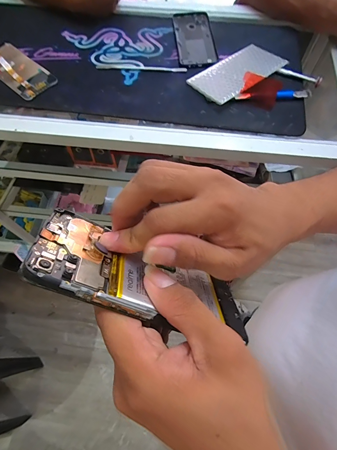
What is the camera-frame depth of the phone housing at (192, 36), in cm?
53.0
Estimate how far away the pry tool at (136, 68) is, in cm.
48.7
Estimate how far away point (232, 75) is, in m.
0.469
